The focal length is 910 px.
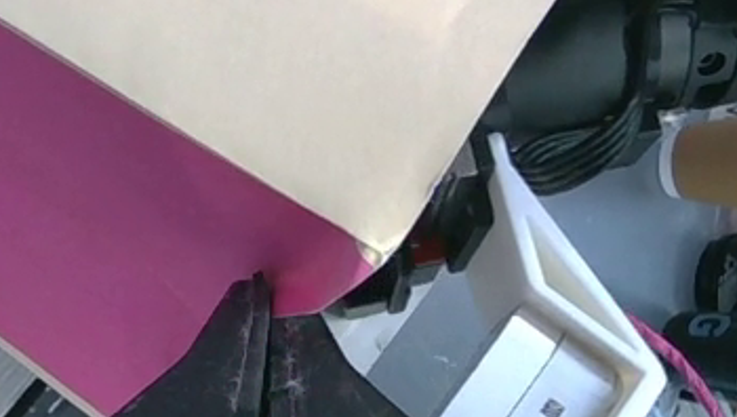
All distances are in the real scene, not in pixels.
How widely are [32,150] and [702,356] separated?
745mm

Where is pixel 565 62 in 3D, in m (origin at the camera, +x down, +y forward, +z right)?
(-0.030, 0.192, 0.040)

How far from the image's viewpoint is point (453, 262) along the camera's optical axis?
0.206 m

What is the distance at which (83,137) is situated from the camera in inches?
4.88

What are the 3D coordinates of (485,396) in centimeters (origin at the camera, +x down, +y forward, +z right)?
(3.5, 17.3, 2.1)

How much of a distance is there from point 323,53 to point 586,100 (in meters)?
0.095

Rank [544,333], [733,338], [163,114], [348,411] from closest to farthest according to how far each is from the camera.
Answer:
1. [348,411]
2. [163,114]
3. [544,333]
4. [733,338]

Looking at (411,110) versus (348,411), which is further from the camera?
(411,110)

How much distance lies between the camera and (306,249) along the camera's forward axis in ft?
0.392

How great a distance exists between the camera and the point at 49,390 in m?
0.383

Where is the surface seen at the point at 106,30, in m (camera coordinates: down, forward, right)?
(-0.024, 0.117, -0.035)

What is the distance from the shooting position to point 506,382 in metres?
0.174

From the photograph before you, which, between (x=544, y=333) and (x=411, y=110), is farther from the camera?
(x=544, y=333)

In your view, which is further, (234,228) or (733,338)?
(733,338)

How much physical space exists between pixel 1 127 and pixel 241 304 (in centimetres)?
4.6

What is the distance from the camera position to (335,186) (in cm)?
11.5

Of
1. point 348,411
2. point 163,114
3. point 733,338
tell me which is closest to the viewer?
point 348,411

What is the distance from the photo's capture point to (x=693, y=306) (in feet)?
2.844

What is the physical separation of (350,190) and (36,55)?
0.046 metres

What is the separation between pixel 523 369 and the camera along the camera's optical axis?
175 millimetres

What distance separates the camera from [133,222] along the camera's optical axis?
0.131 meters

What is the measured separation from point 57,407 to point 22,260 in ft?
0.835

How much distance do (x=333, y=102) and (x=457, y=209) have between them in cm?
7.6
